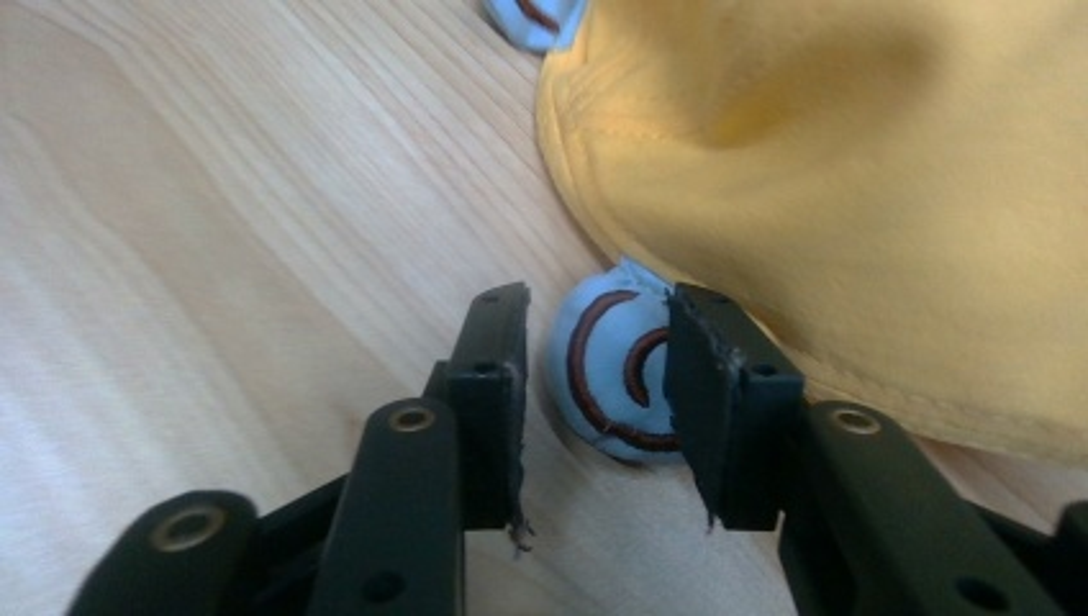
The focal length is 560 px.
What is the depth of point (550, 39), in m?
0.16
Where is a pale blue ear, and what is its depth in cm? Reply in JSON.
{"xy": [609, 329], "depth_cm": 10.1}
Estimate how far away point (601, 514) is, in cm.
11.4
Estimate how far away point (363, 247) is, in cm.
12.6
